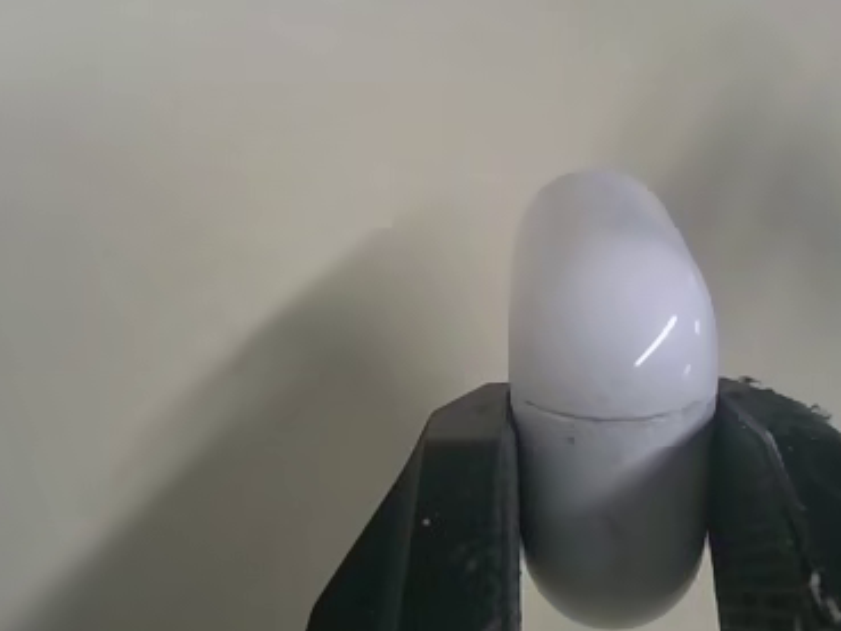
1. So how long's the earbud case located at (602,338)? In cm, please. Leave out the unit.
4.7
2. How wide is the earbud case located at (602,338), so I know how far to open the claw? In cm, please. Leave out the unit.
1.9
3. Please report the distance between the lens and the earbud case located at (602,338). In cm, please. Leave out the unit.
7.8
